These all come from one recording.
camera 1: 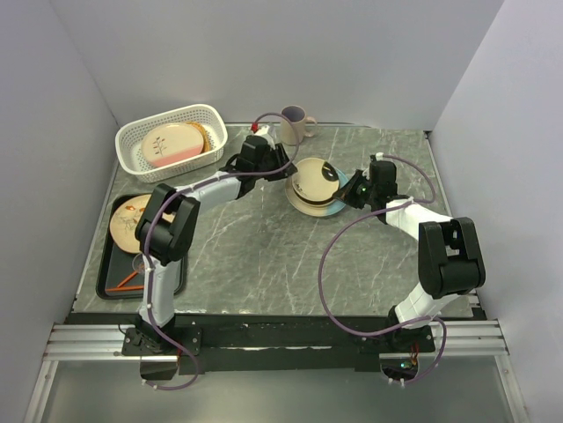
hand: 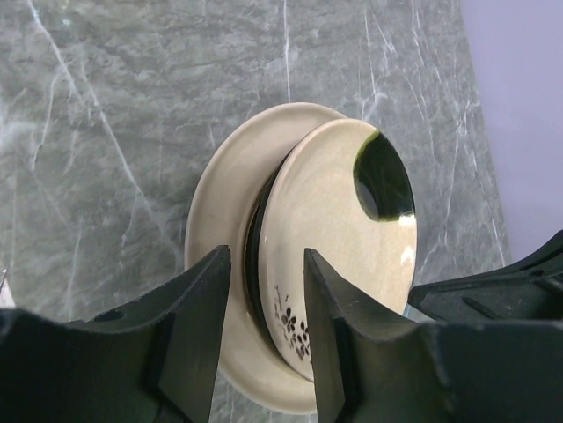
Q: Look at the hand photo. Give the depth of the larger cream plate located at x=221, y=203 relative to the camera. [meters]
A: 0.197
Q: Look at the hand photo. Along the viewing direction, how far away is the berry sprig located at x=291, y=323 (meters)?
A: 0.181
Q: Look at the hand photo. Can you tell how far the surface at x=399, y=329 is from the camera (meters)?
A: 0.066
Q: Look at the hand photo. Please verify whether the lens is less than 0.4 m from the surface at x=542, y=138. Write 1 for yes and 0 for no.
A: 0
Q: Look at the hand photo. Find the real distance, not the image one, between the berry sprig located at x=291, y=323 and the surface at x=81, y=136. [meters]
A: 0.162
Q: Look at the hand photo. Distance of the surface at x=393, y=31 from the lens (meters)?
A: 0.400
